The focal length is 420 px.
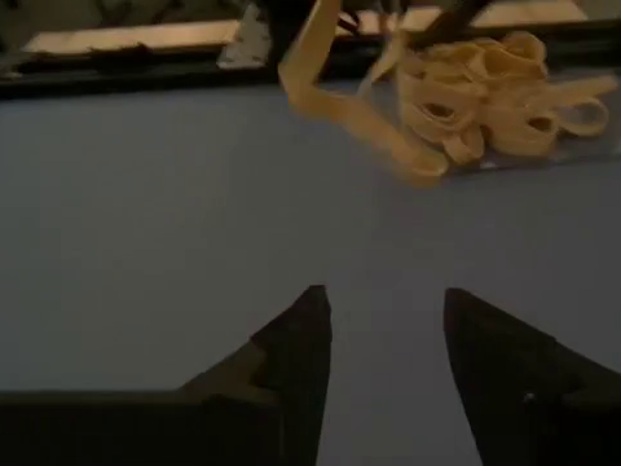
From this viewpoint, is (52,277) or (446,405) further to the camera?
(52,277)

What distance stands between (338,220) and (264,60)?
9.40 inches

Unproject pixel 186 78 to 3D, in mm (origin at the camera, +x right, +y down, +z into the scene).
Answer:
(-135, -171, 479)

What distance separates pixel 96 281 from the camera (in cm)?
31.5

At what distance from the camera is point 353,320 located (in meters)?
0.260

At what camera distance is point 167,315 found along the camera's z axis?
0.937 feet

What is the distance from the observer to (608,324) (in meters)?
0.229

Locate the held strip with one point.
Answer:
(343, 111)

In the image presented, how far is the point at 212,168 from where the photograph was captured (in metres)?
0.383

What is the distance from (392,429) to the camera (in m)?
0.214

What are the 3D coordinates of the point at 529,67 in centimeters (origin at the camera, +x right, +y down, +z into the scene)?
(18.2, -13.7, 33.0)

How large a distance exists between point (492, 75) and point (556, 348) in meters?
0.320

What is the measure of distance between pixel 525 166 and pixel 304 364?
1.052 feet

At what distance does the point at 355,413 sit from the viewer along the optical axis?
223 millimetres

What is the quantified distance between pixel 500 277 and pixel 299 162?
7.64 inches

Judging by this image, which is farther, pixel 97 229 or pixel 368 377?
pixel 97 229

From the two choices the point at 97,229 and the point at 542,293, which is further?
the point at 97,229

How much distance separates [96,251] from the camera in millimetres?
335
